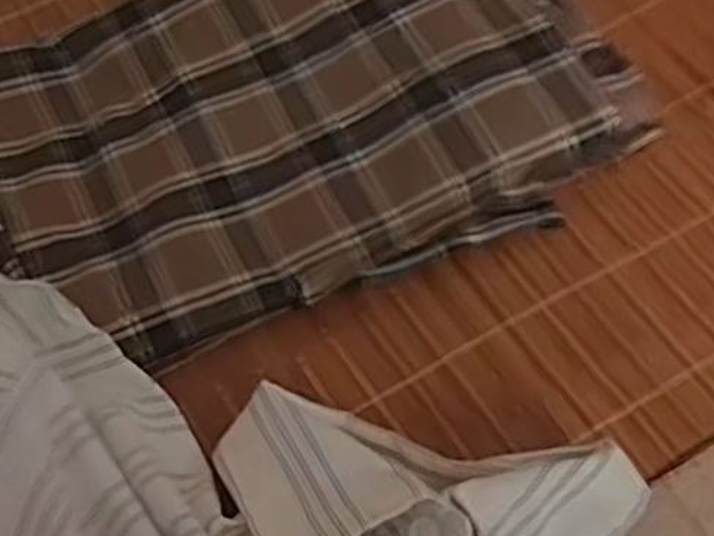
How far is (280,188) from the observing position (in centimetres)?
44.5

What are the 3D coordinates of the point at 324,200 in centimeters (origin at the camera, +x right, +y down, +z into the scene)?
(-1.7, -3.3, 44.0)

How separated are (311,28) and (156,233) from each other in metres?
0.145

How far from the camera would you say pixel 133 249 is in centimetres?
42.0

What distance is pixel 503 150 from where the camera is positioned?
44.0 centimetres

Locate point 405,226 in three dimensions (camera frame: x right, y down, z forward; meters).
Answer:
(0.022, -0.019, 0.433)

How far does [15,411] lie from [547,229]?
279 mm

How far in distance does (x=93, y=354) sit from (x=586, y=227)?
26.0 cm

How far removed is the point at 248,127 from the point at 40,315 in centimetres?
15.7

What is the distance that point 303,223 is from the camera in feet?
1.422

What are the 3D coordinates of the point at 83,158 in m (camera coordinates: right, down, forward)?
(-0.143, -0.058, 0.452)

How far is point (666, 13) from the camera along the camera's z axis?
0.548 m

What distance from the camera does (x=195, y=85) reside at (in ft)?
1.549

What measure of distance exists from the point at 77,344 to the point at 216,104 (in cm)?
16.1

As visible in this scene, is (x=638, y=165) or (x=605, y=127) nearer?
(x=605, y=127)

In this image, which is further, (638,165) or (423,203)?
(638,165)

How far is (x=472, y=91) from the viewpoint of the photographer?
0.452 metres

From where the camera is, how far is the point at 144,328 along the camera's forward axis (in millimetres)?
401

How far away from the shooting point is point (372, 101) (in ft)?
1.510
